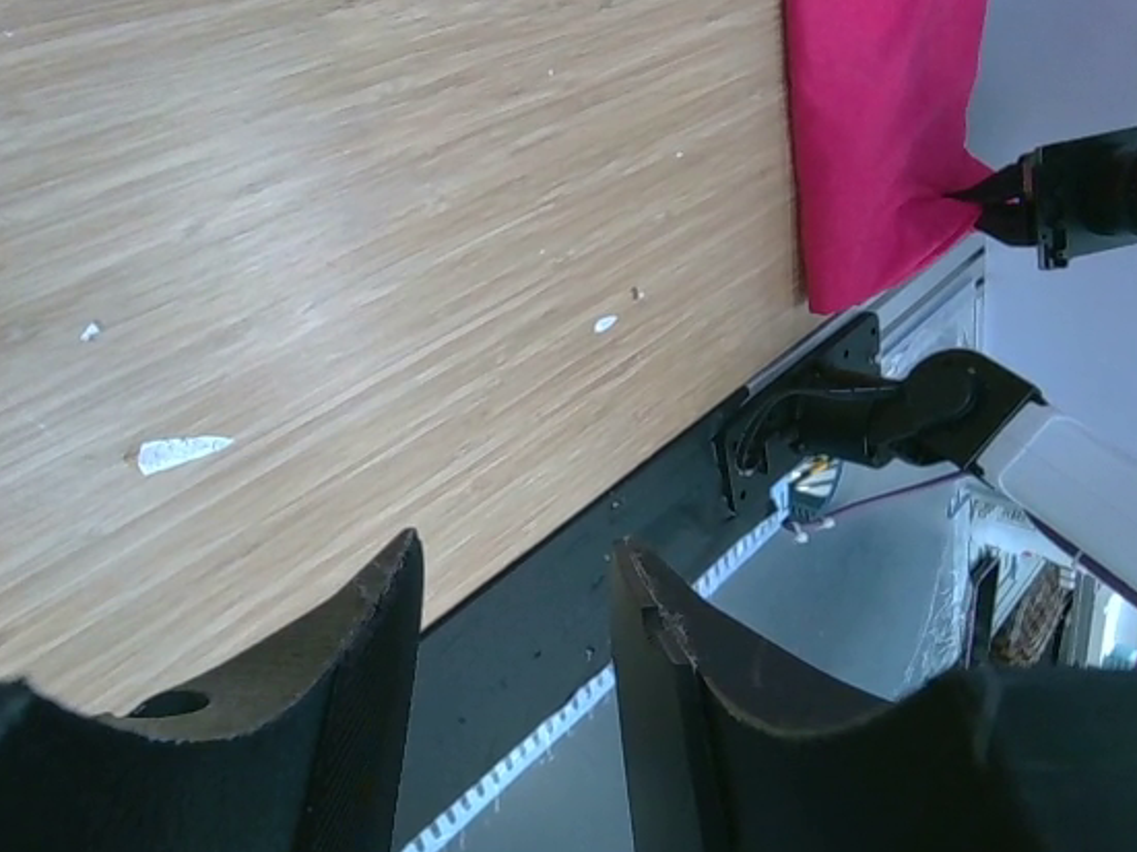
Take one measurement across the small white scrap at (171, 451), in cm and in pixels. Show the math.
Real size ≈ 3.0 cm
Endpoints: (136, 462), (219, 437)
Size in the image = √((219 − 136)² + (462 − 437)²) = 87 px
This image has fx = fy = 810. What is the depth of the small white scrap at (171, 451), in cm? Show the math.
Depth = focal length × real size / size in the image = 810 × 3.0 / 87 = 27.9 cm
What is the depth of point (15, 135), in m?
0.248
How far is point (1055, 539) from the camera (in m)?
0.457
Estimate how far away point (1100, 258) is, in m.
0.683
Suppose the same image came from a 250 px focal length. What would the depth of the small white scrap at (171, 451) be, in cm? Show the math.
Depth = focal length × real size / size in the image = 250 × 3.0 / 87 = 8.6 cm
